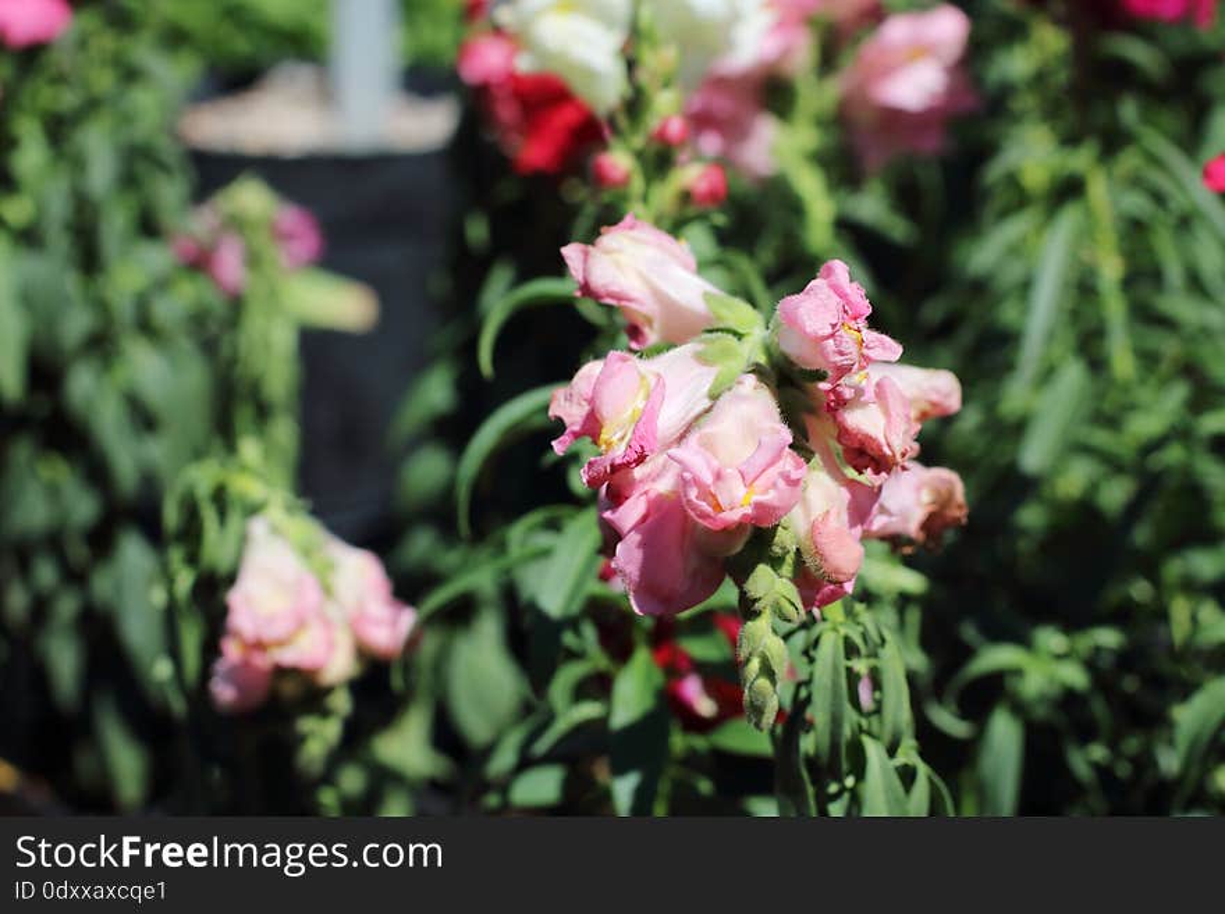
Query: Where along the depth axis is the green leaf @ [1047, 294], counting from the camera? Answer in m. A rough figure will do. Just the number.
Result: 0.68
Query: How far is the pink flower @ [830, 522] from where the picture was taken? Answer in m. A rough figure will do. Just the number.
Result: 0.45
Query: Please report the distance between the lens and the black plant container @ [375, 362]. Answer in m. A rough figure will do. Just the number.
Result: 1.29
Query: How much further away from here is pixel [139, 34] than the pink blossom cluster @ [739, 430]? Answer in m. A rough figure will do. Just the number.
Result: 0.47
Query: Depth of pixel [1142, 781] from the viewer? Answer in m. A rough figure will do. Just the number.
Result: 0.60
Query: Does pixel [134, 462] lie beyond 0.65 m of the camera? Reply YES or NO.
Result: YES
